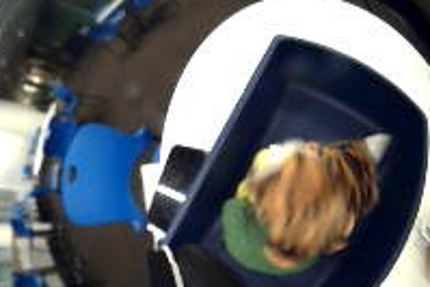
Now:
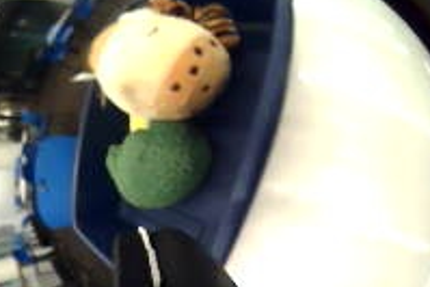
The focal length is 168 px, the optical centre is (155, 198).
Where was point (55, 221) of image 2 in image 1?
[79, 215]
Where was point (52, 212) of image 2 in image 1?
[79, 206]
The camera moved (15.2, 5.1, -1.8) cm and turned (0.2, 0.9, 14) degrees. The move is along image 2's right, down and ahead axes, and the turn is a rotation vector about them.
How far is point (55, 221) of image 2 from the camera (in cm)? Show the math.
In image 1: (79, 215)
Lens distortion: too large to triangulate
Depth: about 68.6 cm
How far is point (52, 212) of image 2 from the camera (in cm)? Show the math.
In image 1: (79, 206)
Lens distortion: too large to triangulate
Depth: about 68.9 cm
